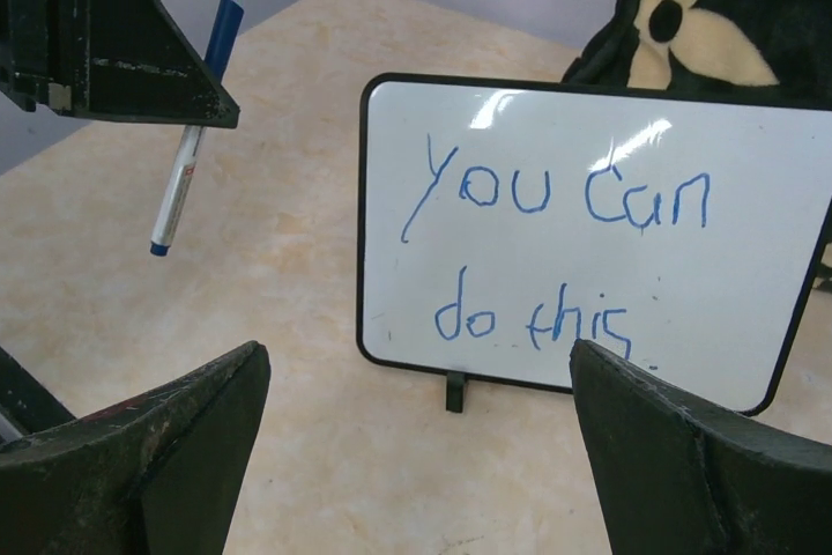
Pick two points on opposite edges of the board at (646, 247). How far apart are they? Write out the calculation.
Actual size ≈ 29.5 cm
Edges: (359, 223), (813, 262)
Apparent size = √((813 - 359)² + (262 - 223)²) = 456 px
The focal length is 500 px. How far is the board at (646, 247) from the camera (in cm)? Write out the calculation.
Depth = focal length · actual size / apparent size = 500 · 29.5 / 456 = 32.3 cm
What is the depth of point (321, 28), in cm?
73.1
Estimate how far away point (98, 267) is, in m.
0.475
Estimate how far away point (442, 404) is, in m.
0.390
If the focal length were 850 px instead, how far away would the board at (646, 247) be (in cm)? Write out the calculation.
Depth = focal length · actual size / apparent size = 850 · 29.5 / 456 = 55.0 cm
